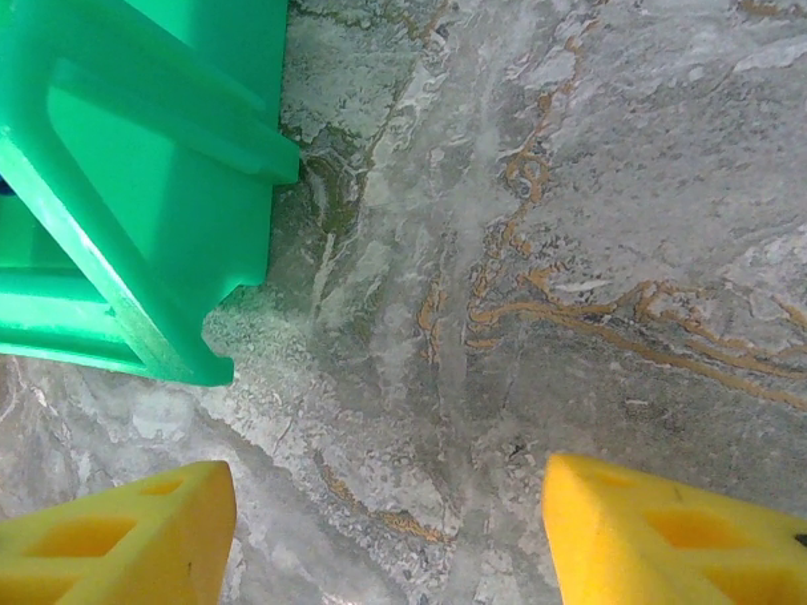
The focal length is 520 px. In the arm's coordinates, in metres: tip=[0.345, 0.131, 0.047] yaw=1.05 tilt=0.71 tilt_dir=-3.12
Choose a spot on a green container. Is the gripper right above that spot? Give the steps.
Green container: at (122, 85)
Spot straight below the gripper: (441, 456)
Error right in the picture: about -0.029 m
Error up in the picture: about 0.066 m
Picture right, in the arm's axes = (cos(yaw), sin(yaw)) = (cos(1.05), sin(1.05)) = (0.498, 0.867)
Picture up, in the arm's axes = (-sin(yaw), cos(yaw)) = (-0.867, 0.498)
Move = error right * picture right + error up * picture up = -0.029 * (0.498, 0.867) + 0.066 * (-0.867, 0.498) = (-0.072, 0.008) m
Goal = tip + move = (0.345, 0.131) + (-0.072, 0.008) = (0.273, 0.139) m
Length of the move = sqrt((-0.072)^2 + 0.008^2) = 0.072 m
Lined up (within 0.02 m)? 0.072 >= 0.02, so no
